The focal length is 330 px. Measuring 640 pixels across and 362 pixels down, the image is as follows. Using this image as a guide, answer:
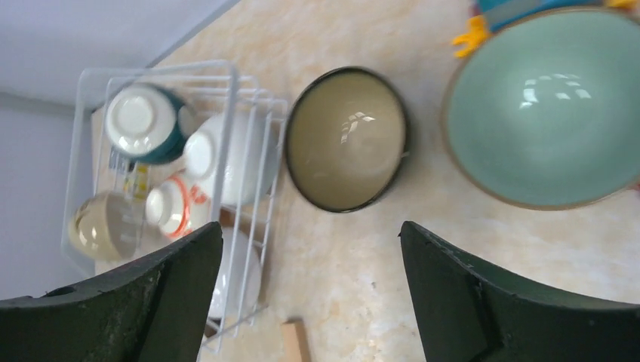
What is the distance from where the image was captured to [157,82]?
23.93 inches

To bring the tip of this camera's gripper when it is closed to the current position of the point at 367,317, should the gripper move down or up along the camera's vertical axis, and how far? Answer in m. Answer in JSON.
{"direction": "down", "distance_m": 0.116}

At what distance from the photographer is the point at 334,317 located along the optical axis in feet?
1.154

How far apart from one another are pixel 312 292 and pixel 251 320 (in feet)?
0.367

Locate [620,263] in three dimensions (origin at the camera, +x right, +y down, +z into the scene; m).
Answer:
(0.202, 0.054, 0.217)

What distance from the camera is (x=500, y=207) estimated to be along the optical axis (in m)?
0.261

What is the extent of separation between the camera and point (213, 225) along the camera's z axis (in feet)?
0.450

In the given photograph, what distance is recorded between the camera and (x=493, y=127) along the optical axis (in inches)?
9.29

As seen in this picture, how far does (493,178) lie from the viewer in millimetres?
219

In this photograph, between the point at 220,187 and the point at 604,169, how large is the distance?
0.279 m

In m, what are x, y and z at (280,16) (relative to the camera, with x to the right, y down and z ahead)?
(-0.051, -0.216, 0.419)

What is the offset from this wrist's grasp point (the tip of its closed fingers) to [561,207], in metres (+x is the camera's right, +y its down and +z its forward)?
(0.144, -0.007, 0.039)

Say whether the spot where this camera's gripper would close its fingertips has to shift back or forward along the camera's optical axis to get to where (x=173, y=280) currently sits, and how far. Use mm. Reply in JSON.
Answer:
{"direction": "back", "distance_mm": 53}

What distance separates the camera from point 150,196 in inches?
16.70

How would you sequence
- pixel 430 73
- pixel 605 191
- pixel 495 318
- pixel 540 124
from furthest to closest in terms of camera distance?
pixel 430 73 → pixel 540 124 → pixel 605 191 → pixel 495 318

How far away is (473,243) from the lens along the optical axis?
272 millimetres

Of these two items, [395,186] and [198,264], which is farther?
[395,186]

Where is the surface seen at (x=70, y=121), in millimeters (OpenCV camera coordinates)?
(-626, -154, 809)

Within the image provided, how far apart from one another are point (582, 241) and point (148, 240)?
0.633 meters

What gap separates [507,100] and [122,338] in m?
0.254

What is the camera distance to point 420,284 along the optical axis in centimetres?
12.2

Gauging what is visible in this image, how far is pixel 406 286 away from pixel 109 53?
65.1 centimetres

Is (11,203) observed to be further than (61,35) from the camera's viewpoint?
Yes

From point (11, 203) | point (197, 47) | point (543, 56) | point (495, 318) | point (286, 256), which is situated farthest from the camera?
point (11, 203)

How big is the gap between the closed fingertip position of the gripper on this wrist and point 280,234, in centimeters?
26.3

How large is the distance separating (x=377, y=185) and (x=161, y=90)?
1.055ft

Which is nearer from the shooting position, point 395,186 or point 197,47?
point 395,186
